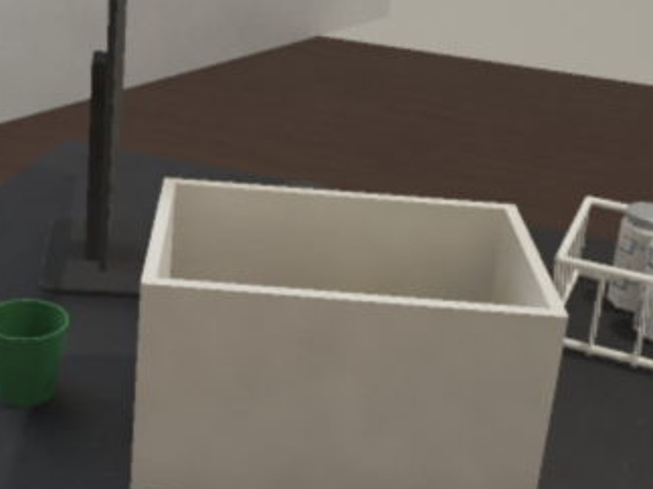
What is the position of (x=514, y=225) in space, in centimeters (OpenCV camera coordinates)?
(19.4, -2.1, 131.7)

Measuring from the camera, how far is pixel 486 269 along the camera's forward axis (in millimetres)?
1387

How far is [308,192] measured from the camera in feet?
4.41

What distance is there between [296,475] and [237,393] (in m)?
0.10

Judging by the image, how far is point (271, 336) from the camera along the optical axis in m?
1.13

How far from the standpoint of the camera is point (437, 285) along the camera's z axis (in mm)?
1393

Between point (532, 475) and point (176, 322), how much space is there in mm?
364

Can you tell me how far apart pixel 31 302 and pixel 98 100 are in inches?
12.24

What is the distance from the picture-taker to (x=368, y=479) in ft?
3.92

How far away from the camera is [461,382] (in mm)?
1157

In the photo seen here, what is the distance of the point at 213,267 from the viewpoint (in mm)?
1374

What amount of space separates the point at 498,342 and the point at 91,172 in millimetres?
644

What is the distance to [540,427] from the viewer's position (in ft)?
3.87

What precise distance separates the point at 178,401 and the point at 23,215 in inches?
27.26

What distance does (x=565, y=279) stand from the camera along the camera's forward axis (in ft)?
5.39

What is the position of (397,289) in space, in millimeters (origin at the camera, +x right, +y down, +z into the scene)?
(77, 50, 1393)

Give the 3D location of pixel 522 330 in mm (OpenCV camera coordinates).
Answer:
(173, 76, 1137)
